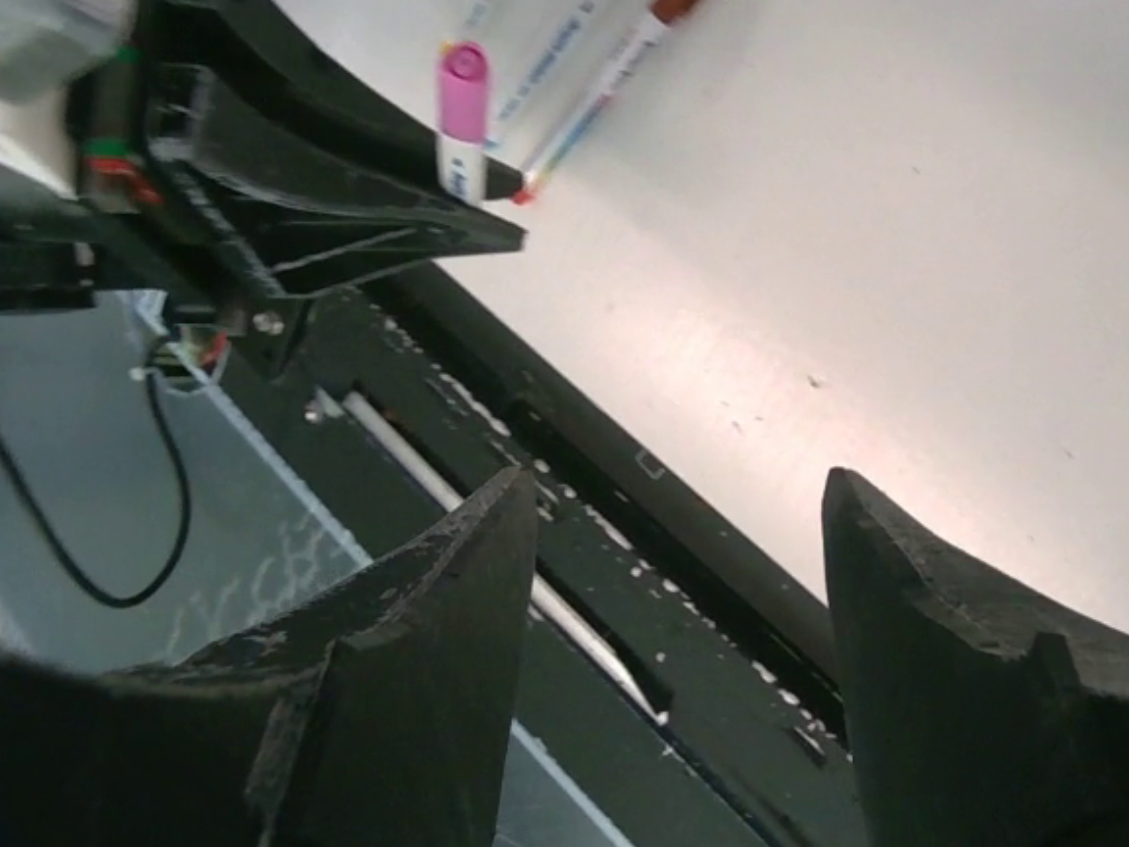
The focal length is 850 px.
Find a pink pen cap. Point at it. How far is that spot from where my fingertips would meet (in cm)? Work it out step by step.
Where the fingertips would meet: at (679, 483), depth ~ 14.9 cm
Pink pen cap: at (465, 71), depth ~ 20.6 cm
Forward = object depth - fingertip depth = 20.6 - 14.9 = 5.7 cm
Right of the fingertips ~ -5.3 cm
Down from the fingertips ~ -9.4 cm
Straight-line distance = sqrt(forward**2 + right**2 + down**2) = sqrt(5.7**2 + (-5.3)**2 + (-9.4)**2) = 12.2 cm
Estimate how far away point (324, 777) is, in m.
0.06
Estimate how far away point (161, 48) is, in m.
0.19
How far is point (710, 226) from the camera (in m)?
0.33
